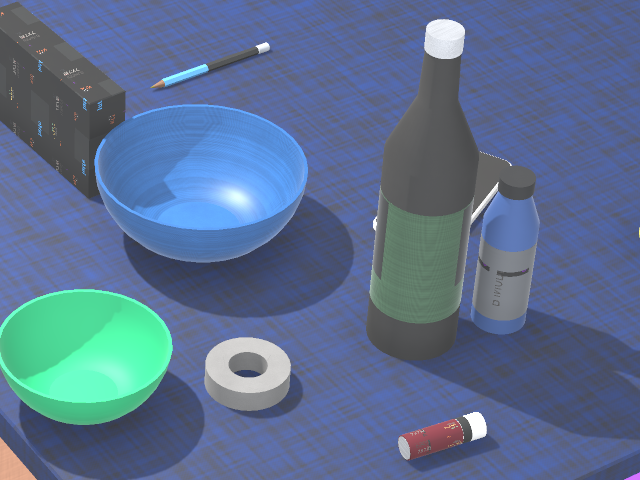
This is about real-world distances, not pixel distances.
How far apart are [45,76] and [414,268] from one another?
0.41 metres

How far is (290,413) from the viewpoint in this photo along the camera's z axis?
2.05 meters

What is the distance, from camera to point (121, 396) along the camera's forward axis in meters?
1.97

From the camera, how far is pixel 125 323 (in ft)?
6.80

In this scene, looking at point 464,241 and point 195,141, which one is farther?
point 195,141

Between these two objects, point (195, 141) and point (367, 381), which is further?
point (195, 141)

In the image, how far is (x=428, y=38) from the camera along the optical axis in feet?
6.42

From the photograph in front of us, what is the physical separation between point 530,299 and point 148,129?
0.37 metres

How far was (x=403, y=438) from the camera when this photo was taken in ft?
6.59

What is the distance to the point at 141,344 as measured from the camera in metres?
2.06

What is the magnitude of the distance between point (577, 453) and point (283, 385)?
241 mm

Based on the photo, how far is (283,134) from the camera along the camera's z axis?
88.02 inches

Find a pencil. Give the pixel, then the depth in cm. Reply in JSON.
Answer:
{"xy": [212, 65], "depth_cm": 242.7}

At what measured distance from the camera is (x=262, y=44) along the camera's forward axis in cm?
245.9

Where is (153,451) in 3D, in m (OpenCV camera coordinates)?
(-0.131, 0.166, 2.004)

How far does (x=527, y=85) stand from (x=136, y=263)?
471 millimetres

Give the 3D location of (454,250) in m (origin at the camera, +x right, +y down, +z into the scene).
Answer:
(0.108, 0.008, 2.053)
